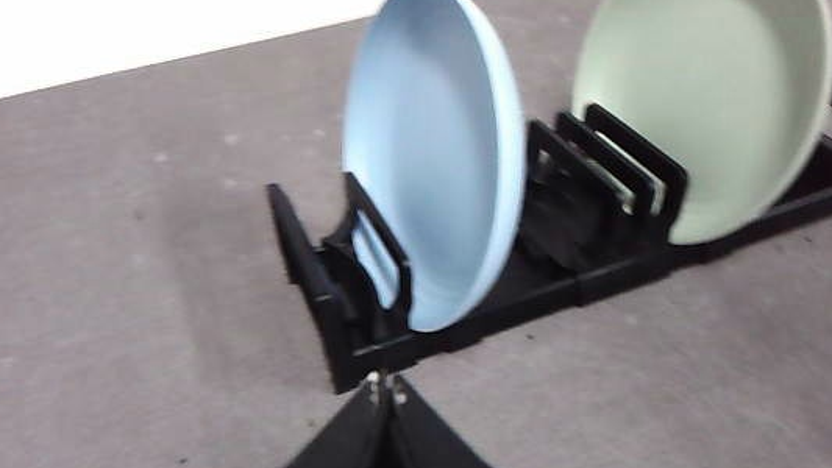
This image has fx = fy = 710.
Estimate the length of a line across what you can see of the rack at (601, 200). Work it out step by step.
Actual size ~ 13.4 cm
Edges: (561, 112), (607, 297)
Size in the image = sqrt((607 - 561)**2 + (297 - 112)**2) = 191 px
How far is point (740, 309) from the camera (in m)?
0.443
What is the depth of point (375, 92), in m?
0.468
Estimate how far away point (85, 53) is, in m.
0.743
